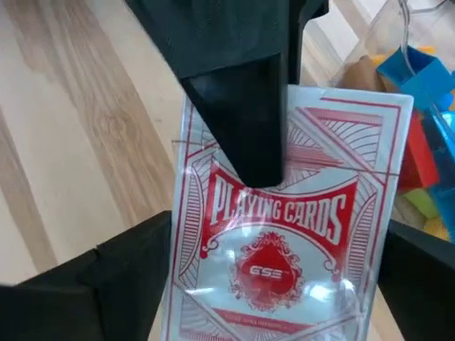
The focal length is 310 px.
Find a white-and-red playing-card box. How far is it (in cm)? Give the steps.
Location: (278, 245)
Opposite edges: (174, 205), (385, 228)
Apparent span = √((385 - 174)² + (228 - 205)²) = 212 px
Physical span ≈ 6.3 cm
Depth = focal length × physical span / apparent span = 310 × 6.3 / 212 = 9.2 cm
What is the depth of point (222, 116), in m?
0.083
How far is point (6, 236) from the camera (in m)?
0.185
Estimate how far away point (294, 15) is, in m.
0.104
